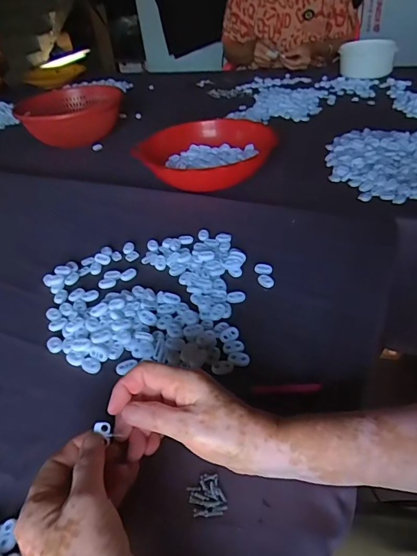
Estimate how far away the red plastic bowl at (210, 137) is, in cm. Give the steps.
Opposite edges: (131, 153), (277, 137)
Real size ≈ 26.3 cm
Size in the image = sqrt((277 - 131)^2 + (153 - 137)^2) = 147 px
Focal length ≈ 420 px
Depth = focal length * real size / size in the image = 420 * 26.3 / 147 = 75.1 cm
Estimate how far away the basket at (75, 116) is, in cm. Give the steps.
Opposite edges: (13, 112), (123, 97)
Real size ≈ 26.8 cm
Size in the image = sqrt((123 - 13)^2 + (112 - 97)^2) = 111 px
Depth = focal length * real size / size in the image = 420 * 26.8 / 111 = 101.4 cm
